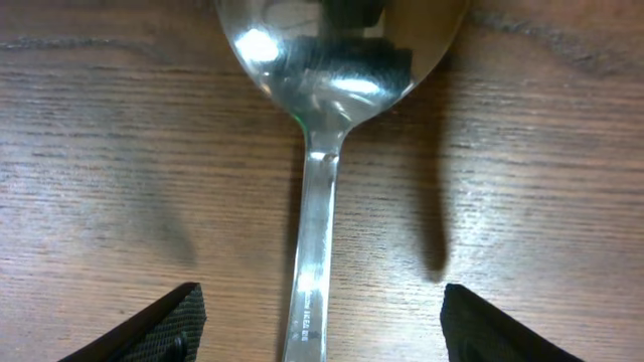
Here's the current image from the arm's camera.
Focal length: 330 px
Q1. Gripper needs to face the spoon at (319, 191). What's the shift across and up/down?
a: 0.0 centimetres to the right and 3.4 centimetres down
b: 0.0 centimetres to the right and 3.4 centimetres up
A1. b

